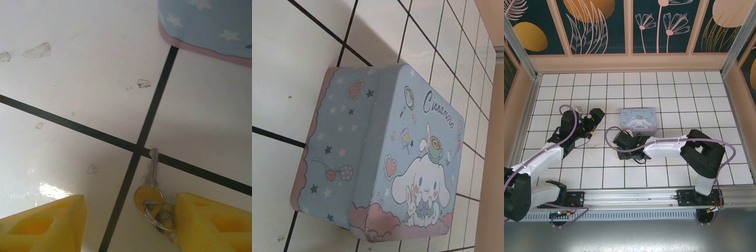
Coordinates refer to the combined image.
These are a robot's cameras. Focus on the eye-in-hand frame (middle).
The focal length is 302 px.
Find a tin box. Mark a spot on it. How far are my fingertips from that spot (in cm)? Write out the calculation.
Where the fingertips would meet: at (385, 194), depth ≈ 9.4 cm
Tin box: at (383, 151), depth ≈ 20.6 cm
Forward = object depth − fingertip depth = 20.6 − 9.4 = 11.2 cm
Right of the fingertips ≈ 0.0 cm
Down from the fingertips ≈ 1.1 cm
Total distance = √(forward² + right² + down²) = √(11.2² + 0.0² + 1.1²) = 11.3 cm
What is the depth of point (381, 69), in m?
0.23
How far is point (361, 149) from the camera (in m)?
0.21
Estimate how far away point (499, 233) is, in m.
0.71
